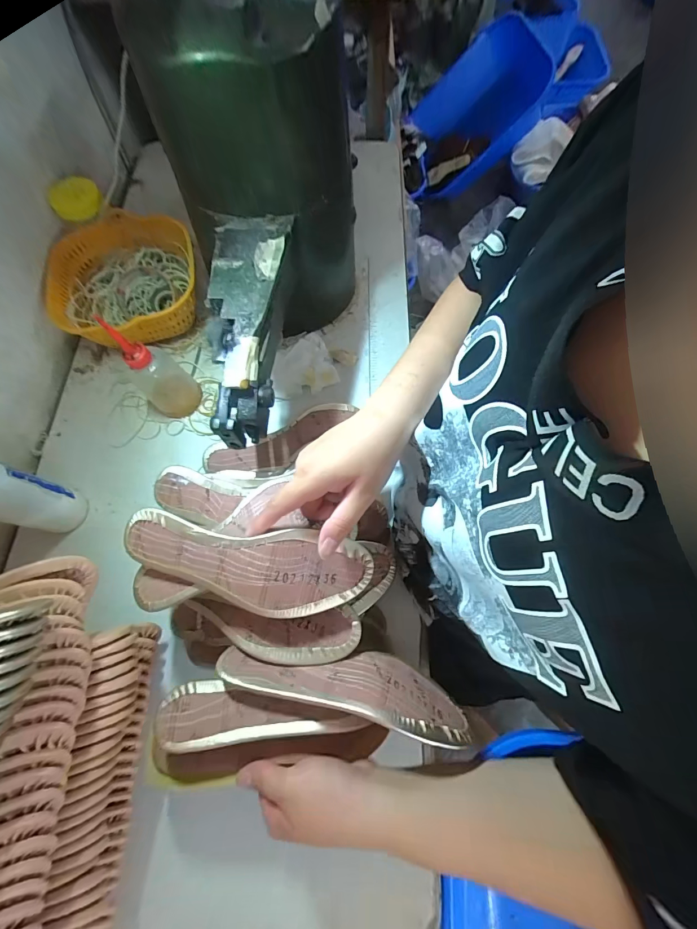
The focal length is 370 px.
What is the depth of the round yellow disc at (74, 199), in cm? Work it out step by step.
Edge pixels: (47, 199), (102, 199)
True span ≈ 8.1 cm
Span in pixels = 102 - 47 = 55 px
Depth = focal length · true span / span in pixels = 370 · 8.1 / 55 = 54.5 cm
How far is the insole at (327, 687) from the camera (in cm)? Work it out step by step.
Edge pixels: (217, 661), (471, 737)
True span ≈ 23.2 cm
Span in pixels = √((471 - 217)² + (737 - 661)²) = 265 px
Depth = focal length · true span / span in pixels = 370 · 23.2 / 265 = 32.4 cm
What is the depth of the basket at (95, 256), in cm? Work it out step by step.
Edge pixels: (42, 281), (196, 281)
True span ≈ 23.5 cm
Span in pixels = 196 - 42 = 154 px
Depth = focal length · true span / span in pixels = 370 · 23.5 / 154 = 56.5 cm
